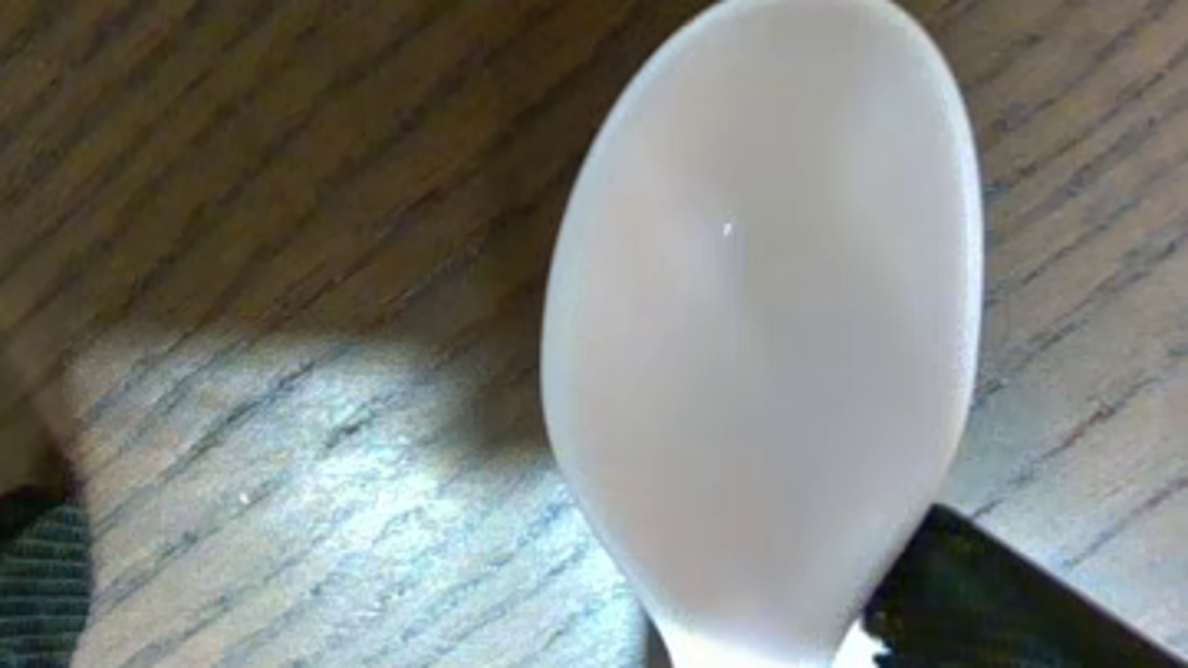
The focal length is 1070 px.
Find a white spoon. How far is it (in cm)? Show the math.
Location: (765, 268)
Edge pixels: (544, 385), (969, 385)
Apparent span = 969 - 544 = 425 px
Actual span ~ 3.2 cm
Distance = focal length * actual span / apparent span = 1070 * 3.2 / 425 = 8.1 cm
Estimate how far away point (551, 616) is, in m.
0.097
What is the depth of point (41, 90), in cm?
8.2
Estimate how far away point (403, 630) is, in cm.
9.8
